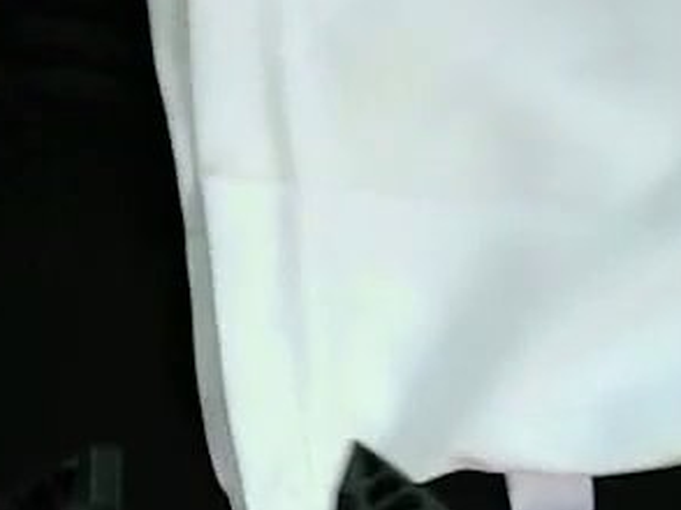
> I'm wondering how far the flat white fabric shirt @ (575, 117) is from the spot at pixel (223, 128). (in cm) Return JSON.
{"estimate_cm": 6.3}
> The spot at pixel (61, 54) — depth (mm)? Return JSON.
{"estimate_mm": 184}
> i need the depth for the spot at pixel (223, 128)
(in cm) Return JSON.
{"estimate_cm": 18.7}
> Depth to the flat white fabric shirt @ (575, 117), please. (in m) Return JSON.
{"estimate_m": 0.198}
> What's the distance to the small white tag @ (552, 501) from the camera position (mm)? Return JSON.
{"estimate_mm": 199}
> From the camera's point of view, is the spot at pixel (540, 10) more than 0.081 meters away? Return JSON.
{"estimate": true}
